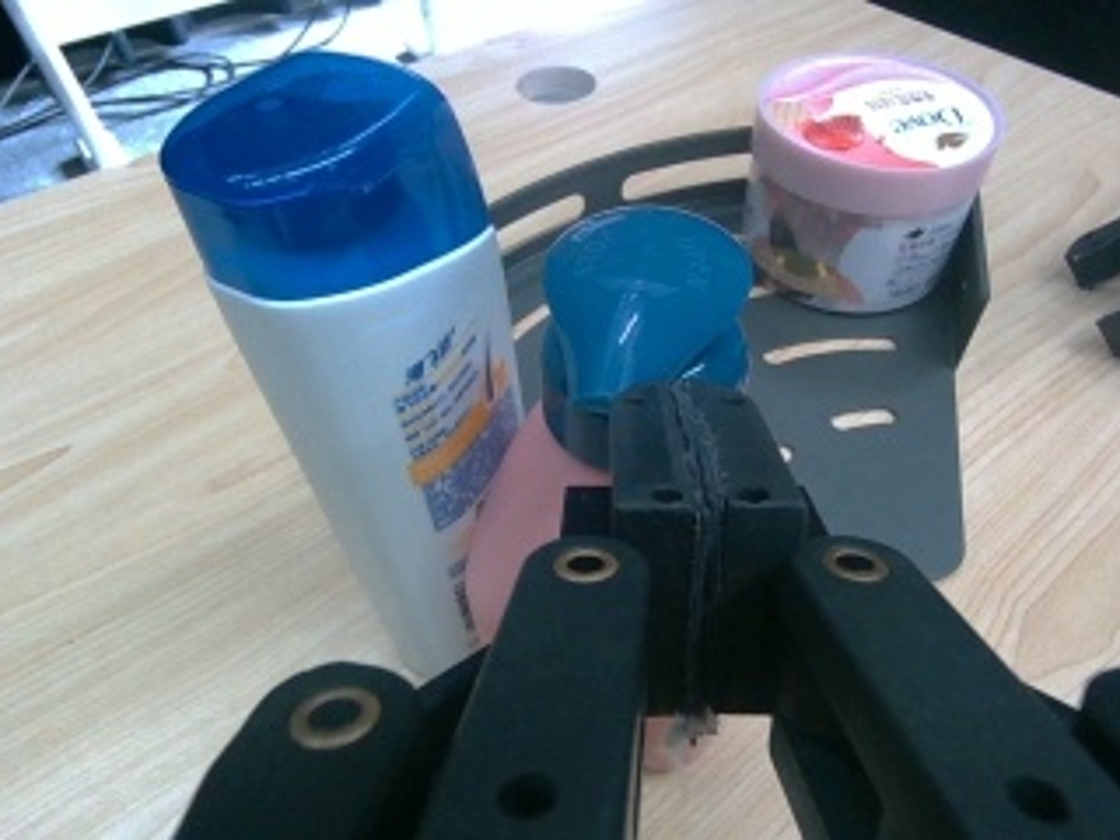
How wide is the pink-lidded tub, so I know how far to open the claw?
8.6 centimeters

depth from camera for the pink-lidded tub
27.5 centimeters

